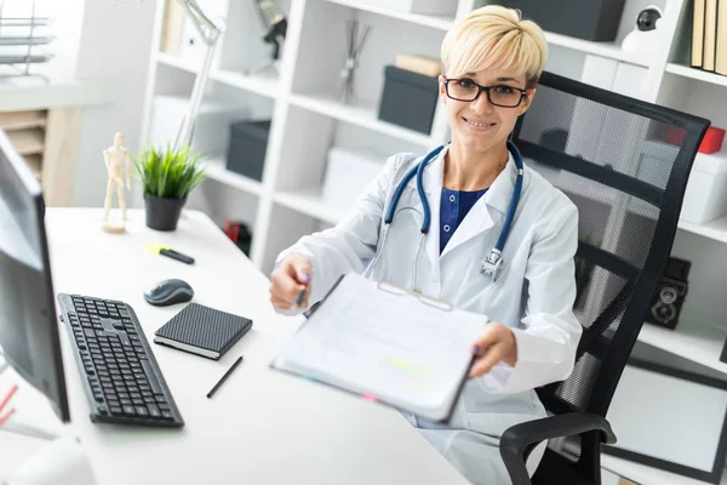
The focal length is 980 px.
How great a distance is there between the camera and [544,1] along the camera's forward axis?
8.43 feet

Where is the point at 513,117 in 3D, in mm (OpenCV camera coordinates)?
(288, -241, 1885)

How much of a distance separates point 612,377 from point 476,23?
0.73m

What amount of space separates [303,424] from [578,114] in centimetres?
85

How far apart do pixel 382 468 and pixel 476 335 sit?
24 cm

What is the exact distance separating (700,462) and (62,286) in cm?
163

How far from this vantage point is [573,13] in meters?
2.54

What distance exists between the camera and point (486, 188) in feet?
6.41

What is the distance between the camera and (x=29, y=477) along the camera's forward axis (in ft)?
3.80

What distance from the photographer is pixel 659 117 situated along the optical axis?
1.85 m

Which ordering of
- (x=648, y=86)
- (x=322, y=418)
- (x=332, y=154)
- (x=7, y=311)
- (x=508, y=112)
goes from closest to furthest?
(x=7, y=311)
(x=322, y=418)
(x=508, y=112)
(x=648, y=86)
(x=332, y=154)

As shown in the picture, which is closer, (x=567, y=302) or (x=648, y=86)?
(x=567, y=302)

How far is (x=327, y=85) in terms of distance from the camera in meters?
3.16

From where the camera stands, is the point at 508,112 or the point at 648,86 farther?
the point at 648,86

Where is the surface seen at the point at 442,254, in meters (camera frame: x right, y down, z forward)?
(0.16, 0.02, 1.93)

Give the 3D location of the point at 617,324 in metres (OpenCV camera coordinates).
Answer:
(0.49, 0.16, 1.90)

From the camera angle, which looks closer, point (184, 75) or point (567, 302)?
point (567, 302)

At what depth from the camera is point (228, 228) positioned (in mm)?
3398

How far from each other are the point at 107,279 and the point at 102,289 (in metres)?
0.05

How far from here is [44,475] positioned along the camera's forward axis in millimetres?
1160

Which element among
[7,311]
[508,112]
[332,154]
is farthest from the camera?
[332,154]

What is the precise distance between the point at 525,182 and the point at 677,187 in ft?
0.95

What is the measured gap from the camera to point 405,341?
1428 mm
